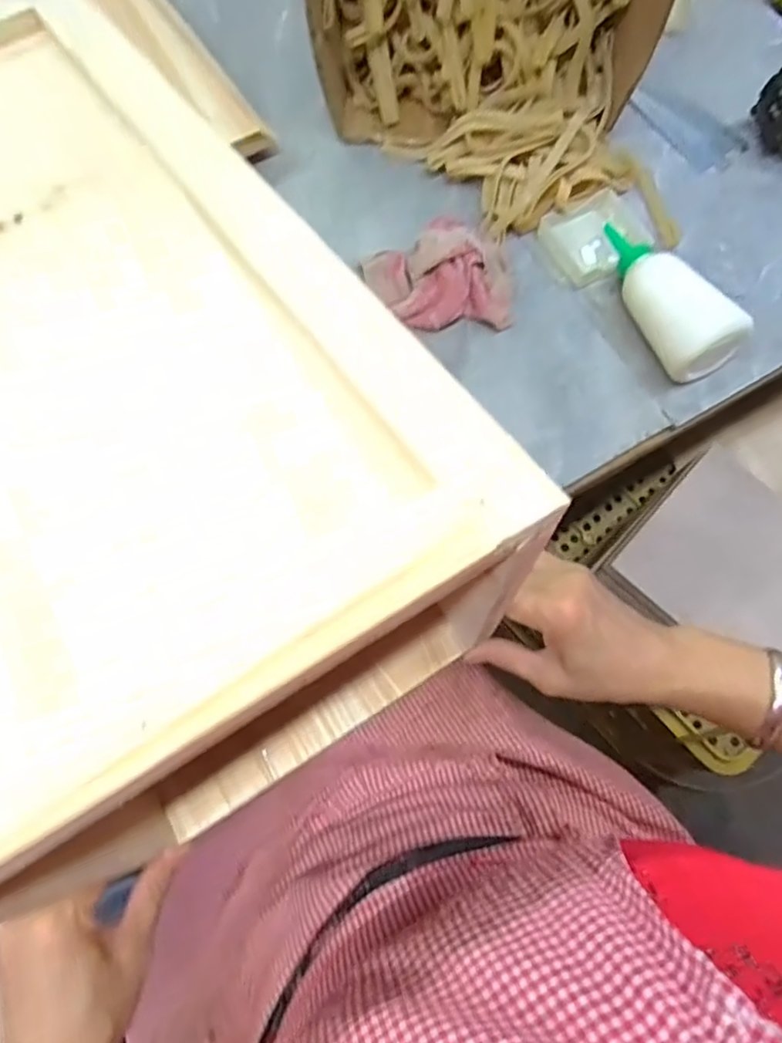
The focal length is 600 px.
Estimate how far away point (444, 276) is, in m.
0.491
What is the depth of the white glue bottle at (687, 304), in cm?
49.2
